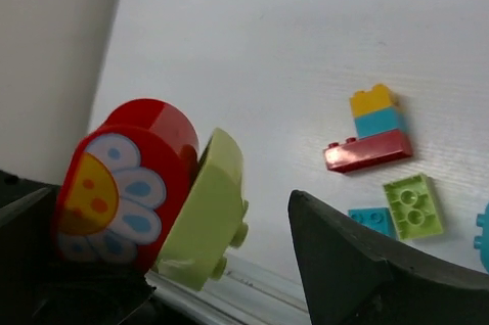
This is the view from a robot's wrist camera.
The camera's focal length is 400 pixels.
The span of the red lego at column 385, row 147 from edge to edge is 2.4 cm.
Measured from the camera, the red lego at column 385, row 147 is 32.2 cm away.
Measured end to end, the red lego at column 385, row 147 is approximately 6.9 cm.
